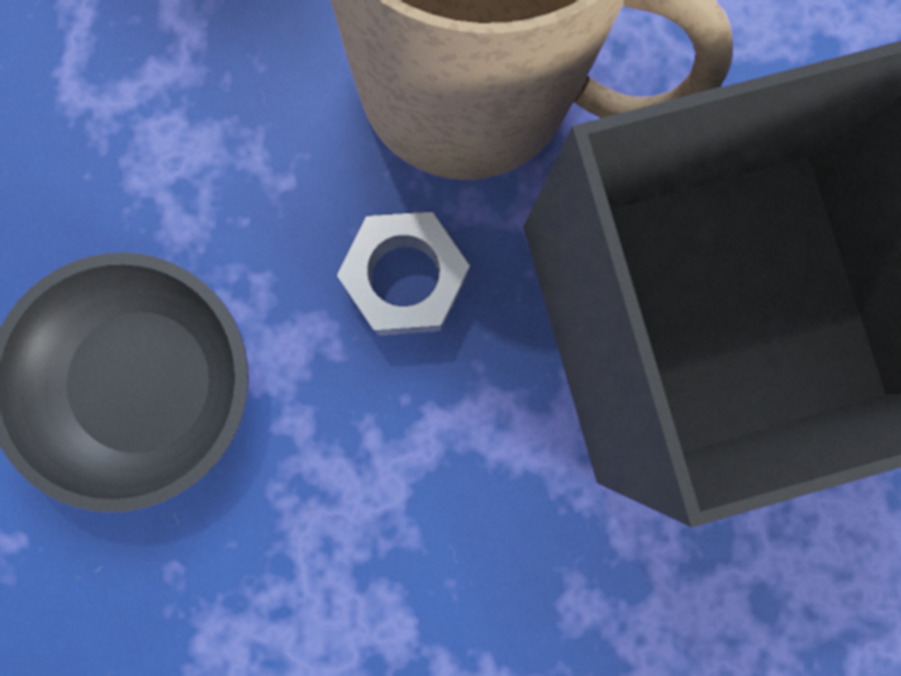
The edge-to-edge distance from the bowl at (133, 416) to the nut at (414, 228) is 3.7 cm.
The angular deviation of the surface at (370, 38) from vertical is 0 degrees.
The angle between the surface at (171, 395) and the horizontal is 0 degrees.
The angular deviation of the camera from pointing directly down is 5 degrees.
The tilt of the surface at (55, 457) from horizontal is 51 degrees.
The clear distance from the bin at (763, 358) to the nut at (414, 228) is 2.5 cm.
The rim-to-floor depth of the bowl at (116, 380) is 1.8 cm.
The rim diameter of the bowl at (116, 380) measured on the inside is 7.7 cm.
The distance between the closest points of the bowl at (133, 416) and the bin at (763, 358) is 10.4 cm.
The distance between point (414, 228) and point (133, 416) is 11.8 cm.
